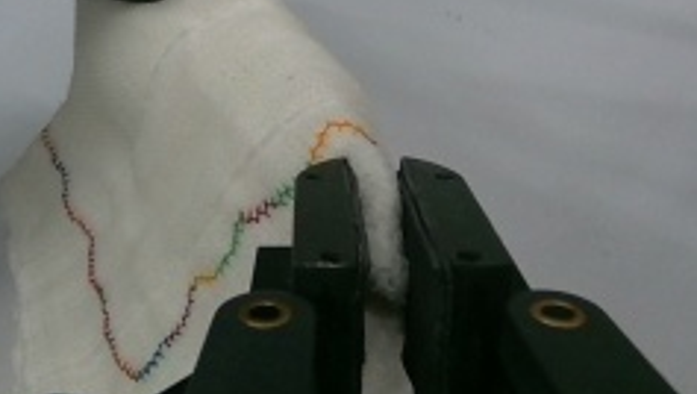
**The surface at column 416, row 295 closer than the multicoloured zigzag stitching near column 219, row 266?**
yes

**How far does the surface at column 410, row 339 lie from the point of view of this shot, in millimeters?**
93

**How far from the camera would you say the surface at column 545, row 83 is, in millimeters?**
211

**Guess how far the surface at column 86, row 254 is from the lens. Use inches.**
7.2

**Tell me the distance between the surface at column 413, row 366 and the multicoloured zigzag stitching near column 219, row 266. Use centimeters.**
5.6

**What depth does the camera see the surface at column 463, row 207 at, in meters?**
0.092

